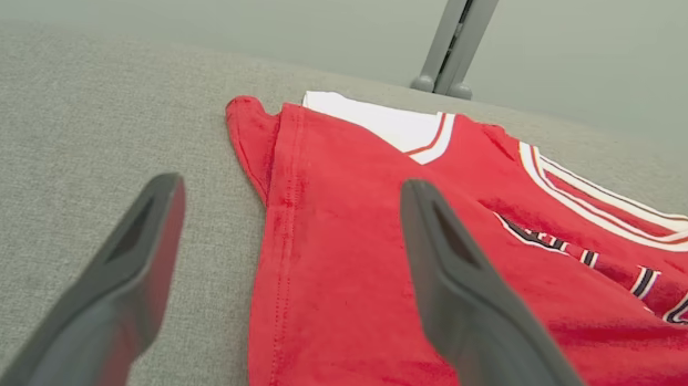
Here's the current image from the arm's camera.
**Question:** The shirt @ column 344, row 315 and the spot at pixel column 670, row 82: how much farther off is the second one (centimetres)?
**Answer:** Approx. 72.1 cm.

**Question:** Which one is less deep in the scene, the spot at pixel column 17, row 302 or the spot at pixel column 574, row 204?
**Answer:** The spot at pixel column 17, row 302.

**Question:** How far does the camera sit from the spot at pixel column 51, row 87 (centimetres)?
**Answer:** Approx. 38.2 cm.

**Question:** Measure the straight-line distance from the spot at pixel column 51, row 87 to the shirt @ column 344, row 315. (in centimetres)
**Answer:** Approx. 28.3 cm.

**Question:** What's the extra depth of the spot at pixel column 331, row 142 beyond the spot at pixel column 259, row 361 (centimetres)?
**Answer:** Approx. 12.7 cm.

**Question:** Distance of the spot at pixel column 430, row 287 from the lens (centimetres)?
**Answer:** Approx. 8.9 cm.

